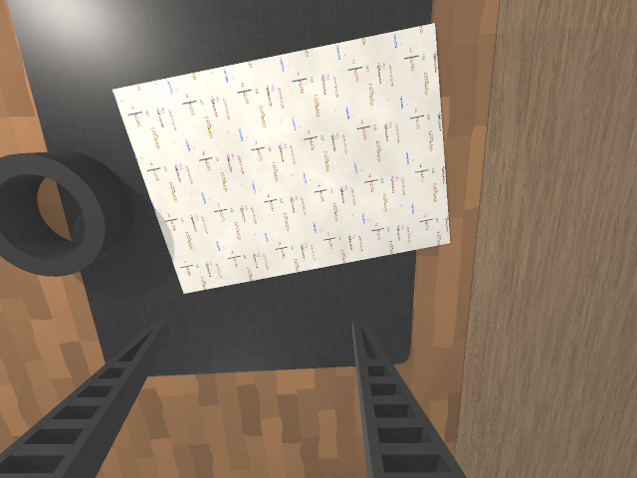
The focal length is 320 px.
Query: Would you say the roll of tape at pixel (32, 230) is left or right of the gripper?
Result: Left, that's it.
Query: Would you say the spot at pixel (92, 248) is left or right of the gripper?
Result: Left, that's it.
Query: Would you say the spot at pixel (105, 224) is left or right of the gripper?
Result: Left, that's it.
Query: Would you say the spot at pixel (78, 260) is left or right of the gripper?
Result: Left, that's it.
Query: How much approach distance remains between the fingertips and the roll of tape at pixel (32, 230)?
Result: Around 17.7cm forward.
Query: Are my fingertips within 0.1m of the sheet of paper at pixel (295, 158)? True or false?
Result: False
